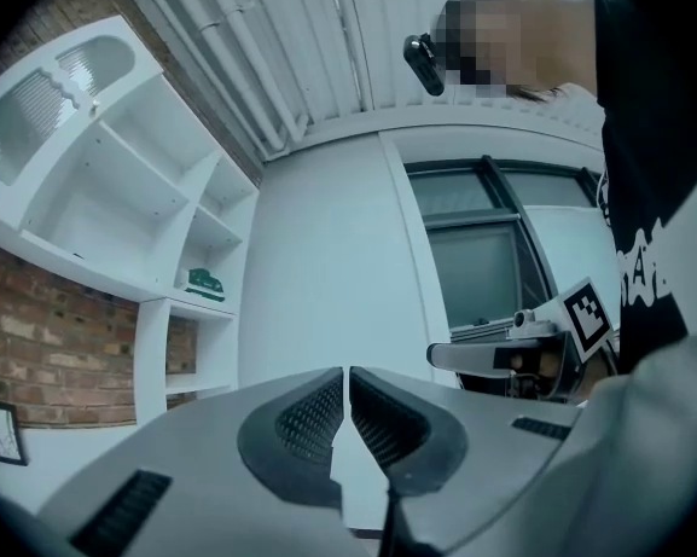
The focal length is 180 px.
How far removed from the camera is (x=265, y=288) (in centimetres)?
103.4

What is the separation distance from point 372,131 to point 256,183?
1.060 m

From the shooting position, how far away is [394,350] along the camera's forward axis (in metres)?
0.771

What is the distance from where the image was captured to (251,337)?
3.124ft

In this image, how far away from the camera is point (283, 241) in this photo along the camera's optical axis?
3.655 feet

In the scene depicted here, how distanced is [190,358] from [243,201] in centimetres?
80.8

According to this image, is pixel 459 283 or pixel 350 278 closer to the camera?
pixel 350 278

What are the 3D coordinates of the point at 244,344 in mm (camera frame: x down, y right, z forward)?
(389, -608, 948)

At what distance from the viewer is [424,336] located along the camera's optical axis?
763 mm

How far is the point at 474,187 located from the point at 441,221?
74.0 centimetres

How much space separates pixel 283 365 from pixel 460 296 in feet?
4.032

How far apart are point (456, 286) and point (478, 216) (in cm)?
53.2

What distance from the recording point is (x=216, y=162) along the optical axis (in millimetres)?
572

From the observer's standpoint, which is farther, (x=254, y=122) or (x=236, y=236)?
(x=254, y=122)

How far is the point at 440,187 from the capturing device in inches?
57.58

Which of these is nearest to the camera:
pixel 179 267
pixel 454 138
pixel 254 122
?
pixel 179 267

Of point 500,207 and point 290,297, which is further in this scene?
point 500,207

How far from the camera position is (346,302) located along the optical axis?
894 mm

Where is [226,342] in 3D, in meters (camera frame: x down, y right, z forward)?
(0.245, -0.468, 0.602)

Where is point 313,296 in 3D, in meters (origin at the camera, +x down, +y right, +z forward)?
(0.095, -0.184, 0.944)

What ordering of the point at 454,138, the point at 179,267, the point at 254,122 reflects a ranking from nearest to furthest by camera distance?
the point at 179,267 < the point at 254,122 < the point at 454,138

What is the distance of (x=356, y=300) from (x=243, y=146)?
1.489 m

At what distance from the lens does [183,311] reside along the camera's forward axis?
47.5 centimetres
